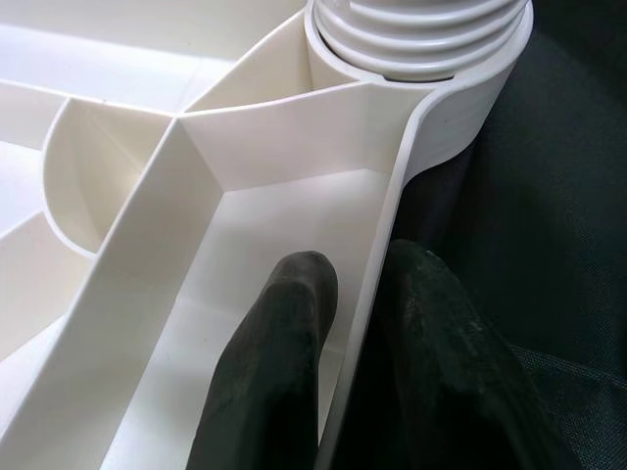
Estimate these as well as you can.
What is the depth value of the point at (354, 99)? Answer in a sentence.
Relative to the camera, the point at (354, 99) sits at a depth of 4.1 inches.
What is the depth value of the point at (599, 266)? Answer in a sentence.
Relative to the camera, the point at (599, 266) sits at a depth of 4.1 inches.
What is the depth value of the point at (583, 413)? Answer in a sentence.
Relative to the camera, the point at (583, 413) sits at a depth of 3.6 inches.
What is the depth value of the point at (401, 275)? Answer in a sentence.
Relative to the camera, the point at (401, 275) sits at a depth of 3.0 inches.
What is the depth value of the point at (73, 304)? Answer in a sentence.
Relative to the camera, the point at (73, 304) sits at a depth of 3.8 inches.
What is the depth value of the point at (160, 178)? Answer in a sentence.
Relative to the camera, the point at (160, 178) sits at a depth of 4.6 inches.
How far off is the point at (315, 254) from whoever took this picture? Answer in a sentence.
The depth of the point at (315, 254) is 3.9 inches.
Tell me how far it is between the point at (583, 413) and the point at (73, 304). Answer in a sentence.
The point at (583, 413) and the point at (73, 304) sit about 4.8 inches from each other.
